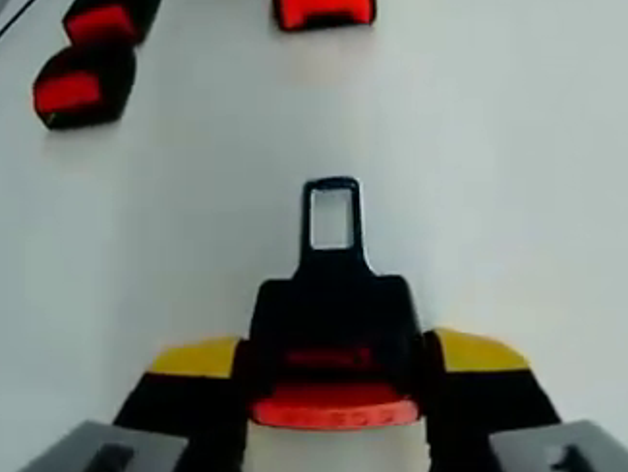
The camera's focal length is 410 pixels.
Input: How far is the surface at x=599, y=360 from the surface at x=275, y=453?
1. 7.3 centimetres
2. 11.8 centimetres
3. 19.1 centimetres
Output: 2
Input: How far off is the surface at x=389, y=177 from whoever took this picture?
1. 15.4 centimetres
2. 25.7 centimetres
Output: 1
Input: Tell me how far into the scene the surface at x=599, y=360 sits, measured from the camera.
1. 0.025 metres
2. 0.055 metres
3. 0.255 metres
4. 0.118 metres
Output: 4
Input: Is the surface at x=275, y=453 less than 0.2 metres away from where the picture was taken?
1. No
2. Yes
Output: 2
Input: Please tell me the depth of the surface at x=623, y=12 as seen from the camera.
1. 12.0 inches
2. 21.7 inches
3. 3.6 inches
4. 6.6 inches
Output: 4
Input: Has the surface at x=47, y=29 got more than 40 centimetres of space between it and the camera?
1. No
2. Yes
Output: 1
